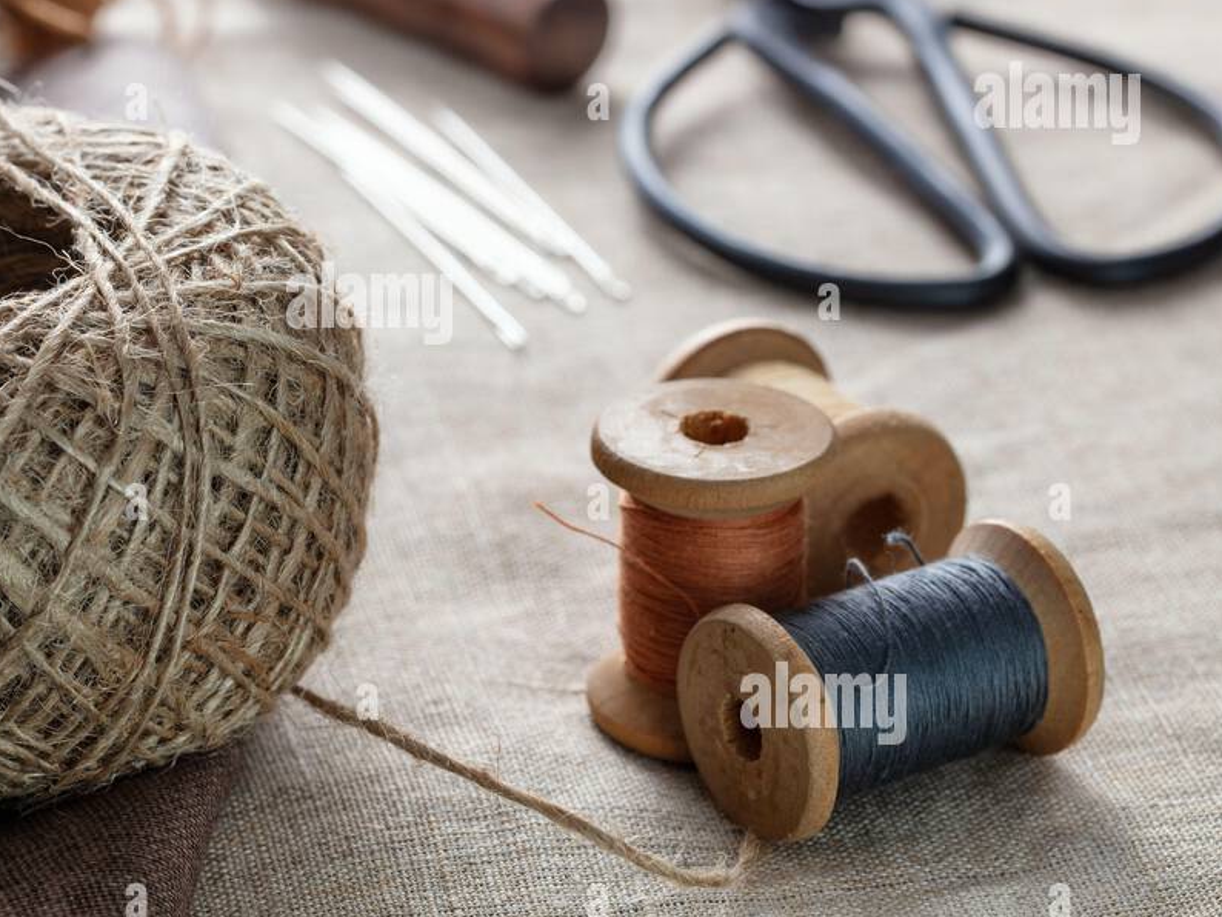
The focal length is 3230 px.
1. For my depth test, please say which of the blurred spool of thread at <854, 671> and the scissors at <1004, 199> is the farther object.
the scissors
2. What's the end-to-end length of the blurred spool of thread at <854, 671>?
4.3 centimeters
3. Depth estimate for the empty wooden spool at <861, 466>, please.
34.9 centimeters
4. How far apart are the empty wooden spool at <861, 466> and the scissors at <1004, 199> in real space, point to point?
9.4 centimeters
